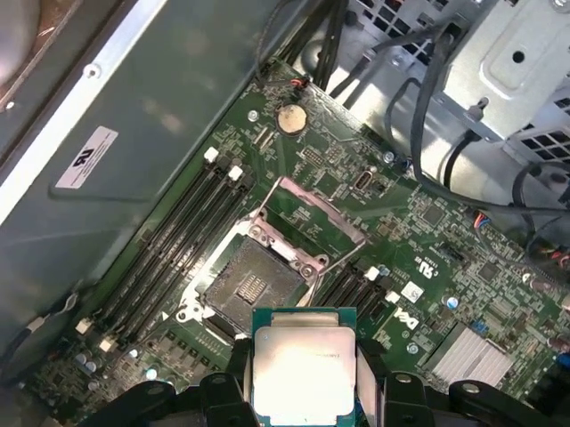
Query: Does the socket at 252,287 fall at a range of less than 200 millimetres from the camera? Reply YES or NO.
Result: NO
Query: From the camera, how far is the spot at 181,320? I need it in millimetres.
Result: 257 millimetres
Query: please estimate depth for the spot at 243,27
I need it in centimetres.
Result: 18.6 centimetres
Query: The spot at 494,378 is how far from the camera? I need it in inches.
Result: 9.8 inches
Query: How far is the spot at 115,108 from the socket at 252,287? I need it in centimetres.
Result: 15.6 centimetres
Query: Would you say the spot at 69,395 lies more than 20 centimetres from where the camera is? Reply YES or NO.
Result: YES
